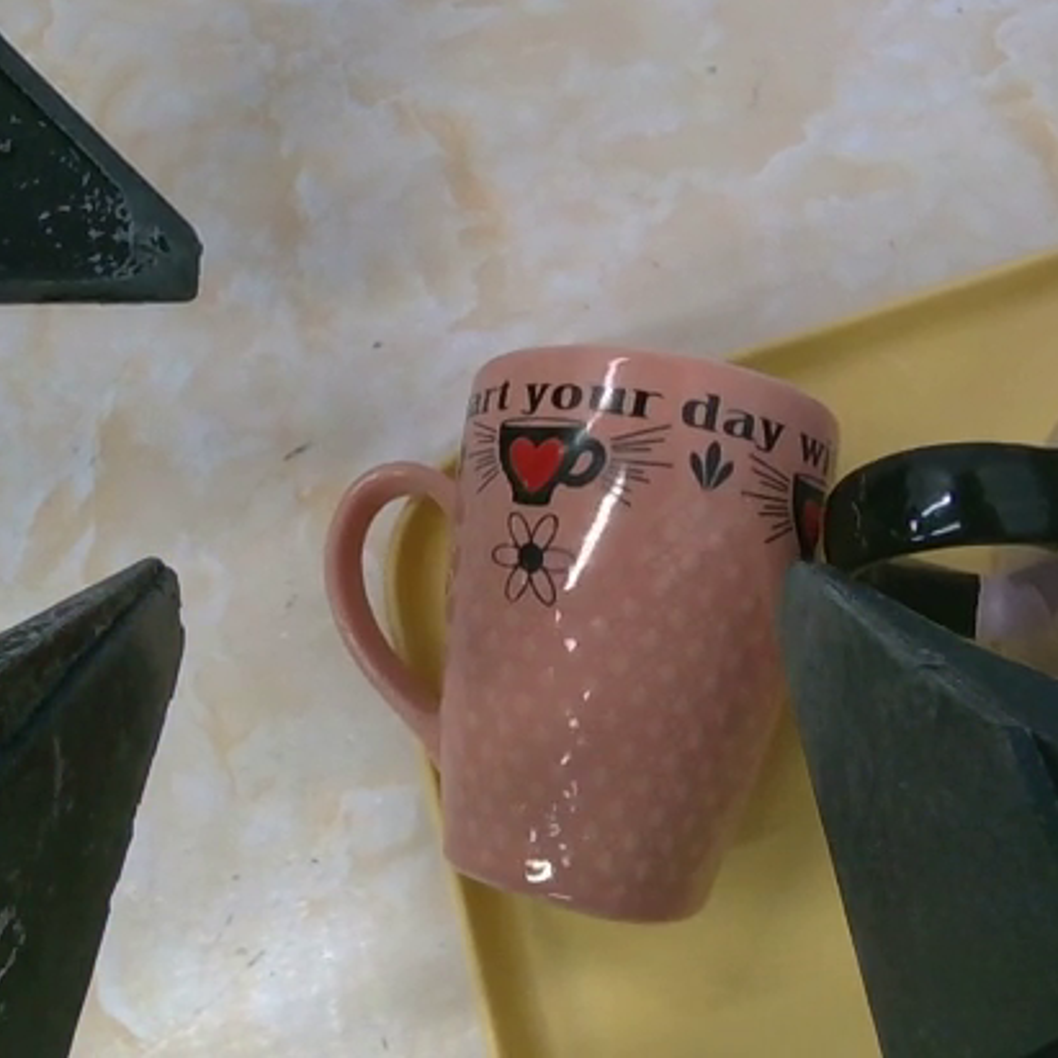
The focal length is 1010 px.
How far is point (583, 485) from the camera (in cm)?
15.8
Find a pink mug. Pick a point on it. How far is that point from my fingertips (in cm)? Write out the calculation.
Where the fingertips would meet: pixel (481, 586), depth ≈ 14.9 cm
Pink mug: pixel (629, 498), depth ≈ 15.6 cm
Forward = object depth − fingertip depth = 15.6 − 14.9 = 0.7 cm
Right of the fingertips ≈ 2.3 cm
Down from the fingertips ≈ -1.3 cm
Distance = √(forward² + right² + down²) = √(0.7² + 2.3² + (-1.3)²) = 2.7 cm
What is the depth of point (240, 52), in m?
0.308
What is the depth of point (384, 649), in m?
0.204
